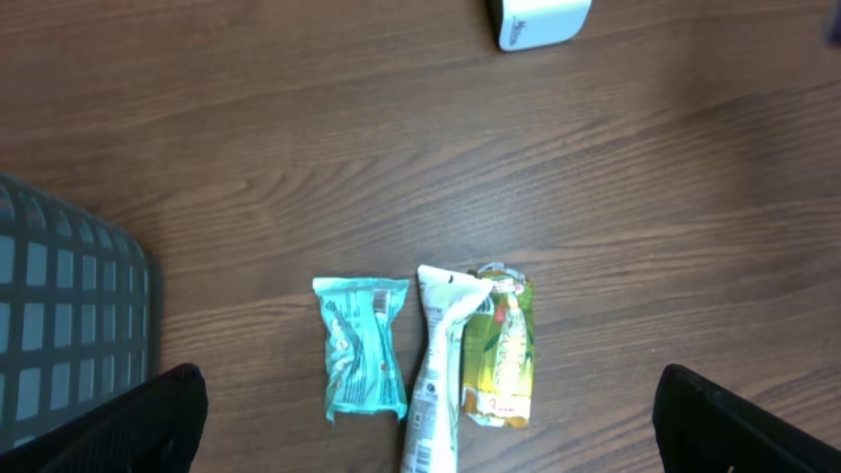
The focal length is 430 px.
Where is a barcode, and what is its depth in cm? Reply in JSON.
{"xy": [422, 453], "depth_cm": 34.2}
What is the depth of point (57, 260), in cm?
26.1
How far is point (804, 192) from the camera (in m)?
0.43
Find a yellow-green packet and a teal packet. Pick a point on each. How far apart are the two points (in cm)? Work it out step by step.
Yellow-green packet: at (501, 326), depth: about 36.5 cm
Teal packet: at (360, 301), depth: about 37.9 cm
Gap in the image plane: about 12.4 cm
Depth gap = 37.9 - 36.5 = 1.4 cm
Straight-line distance = sqrt(gap in the image plane^2 + depth gap^2) = sqrt(12.4^2 + 1.4^2) = 12.5 cm
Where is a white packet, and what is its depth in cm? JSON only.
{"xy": [454, 293], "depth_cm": 36.3}
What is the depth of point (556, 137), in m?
0.44
